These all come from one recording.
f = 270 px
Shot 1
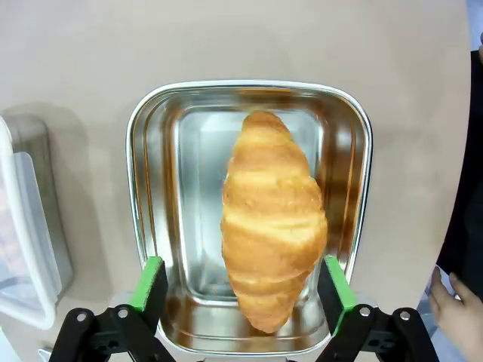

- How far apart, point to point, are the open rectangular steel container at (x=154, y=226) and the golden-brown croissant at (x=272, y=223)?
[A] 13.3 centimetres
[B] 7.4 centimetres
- [B]
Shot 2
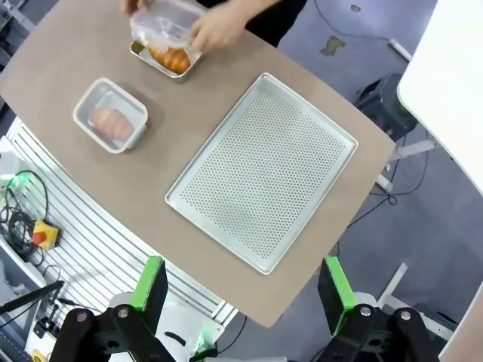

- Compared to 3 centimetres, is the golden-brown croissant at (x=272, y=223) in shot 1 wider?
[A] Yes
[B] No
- [A]
